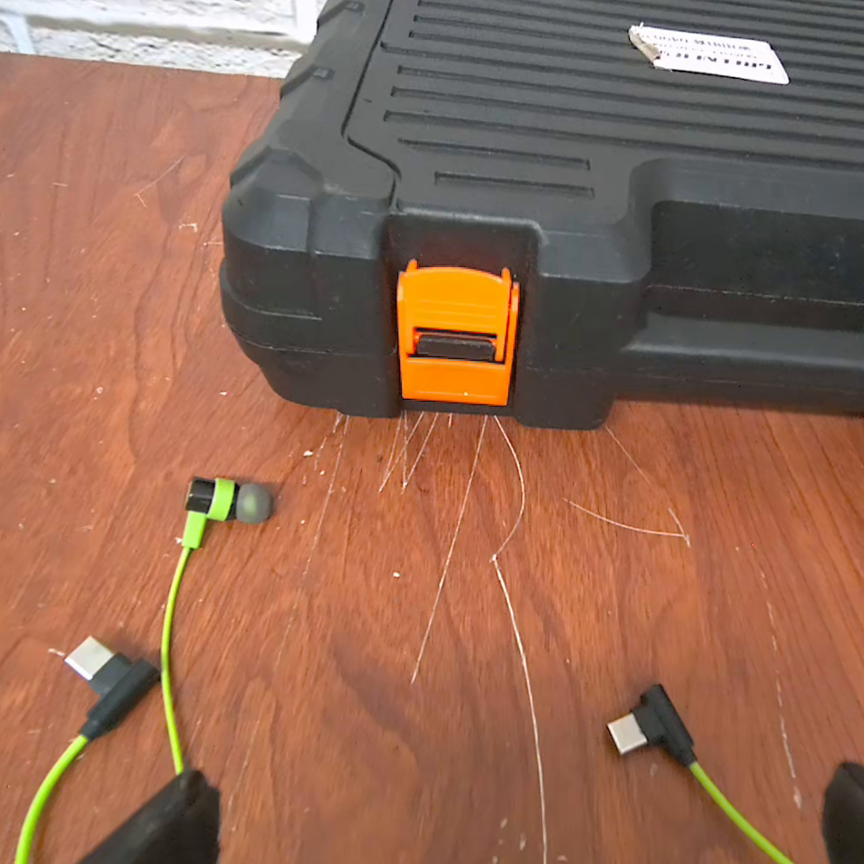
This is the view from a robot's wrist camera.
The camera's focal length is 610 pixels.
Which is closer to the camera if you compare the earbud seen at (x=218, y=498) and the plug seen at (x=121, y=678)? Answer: The plug.
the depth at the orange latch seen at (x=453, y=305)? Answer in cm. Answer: 17.3cm.
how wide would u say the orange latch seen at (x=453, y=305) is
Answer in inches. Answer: 1.3in.
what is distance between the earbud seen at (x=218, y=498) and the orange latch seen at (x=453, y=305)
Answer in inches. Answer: 3.4in.
